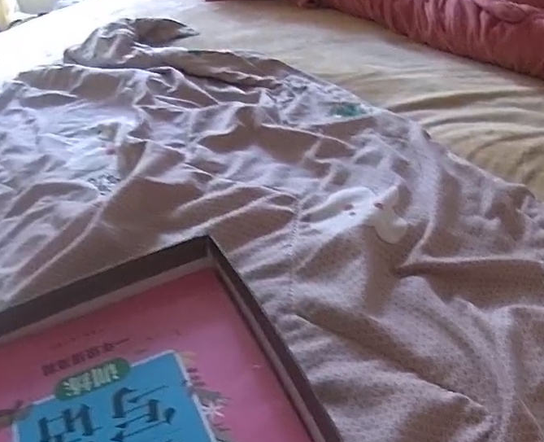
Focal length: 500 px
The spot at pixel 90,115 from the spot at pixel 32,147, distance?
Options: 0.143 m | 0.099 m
0.099 m
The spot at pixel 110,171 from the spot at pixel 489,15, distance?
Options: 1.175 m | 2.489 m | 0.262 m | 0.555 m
0.555 m
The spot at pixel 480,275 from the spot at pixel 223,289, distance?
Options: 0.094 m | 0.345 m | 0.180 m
0.180 m
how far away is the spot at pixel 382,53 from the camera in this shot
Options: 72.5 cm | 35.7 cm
72.5 cm
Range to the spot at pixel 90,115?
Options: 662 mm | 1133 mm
662 mm
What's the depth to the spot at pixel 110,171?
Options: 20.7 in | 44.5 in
20.7 in
